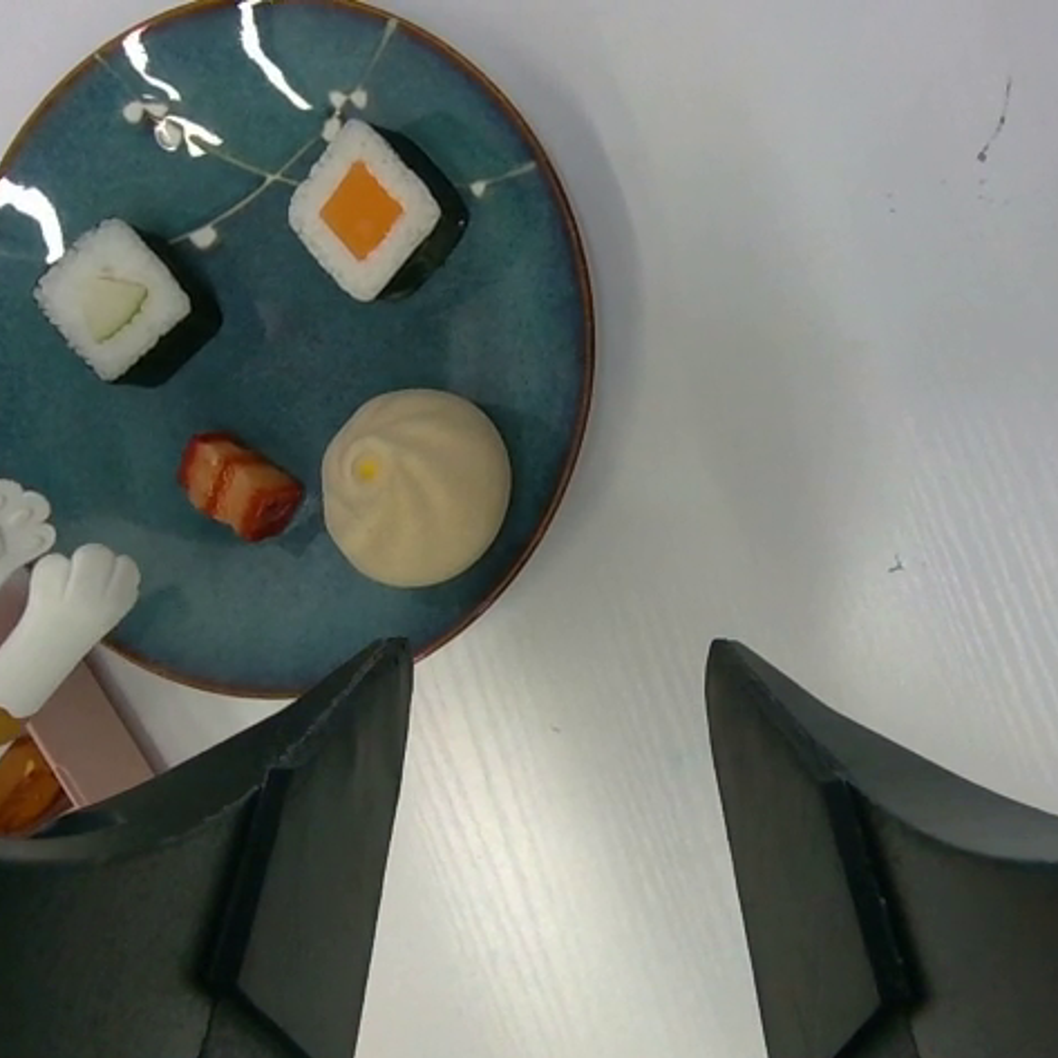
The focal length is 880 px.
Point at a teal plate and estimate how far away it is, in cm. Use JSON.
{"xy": [182, 133], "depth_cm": 28.0}
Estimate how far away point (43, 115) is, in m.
0.28
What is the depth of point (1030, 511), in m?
0.26
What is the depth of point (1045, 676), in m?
0.26
